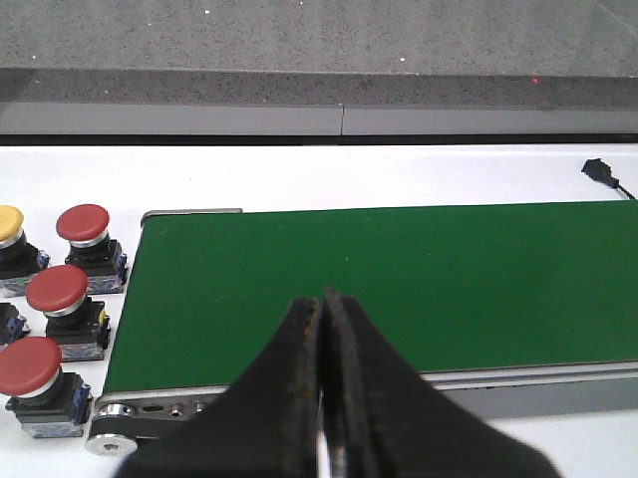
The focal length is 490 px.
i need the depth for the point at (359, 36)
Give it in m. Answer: 0.586 metres
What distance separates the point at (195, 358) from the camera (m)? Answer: 0.303 metres
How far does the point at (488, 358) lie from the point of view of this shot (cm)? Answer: 31.1 centimetres
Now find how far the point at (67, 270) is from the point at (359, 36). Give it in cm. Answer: 41.7 centimetres
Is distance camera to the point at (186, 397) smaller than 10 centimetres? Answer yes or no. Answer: No
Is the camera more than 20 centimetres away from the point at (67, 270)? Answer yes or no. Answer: Yes
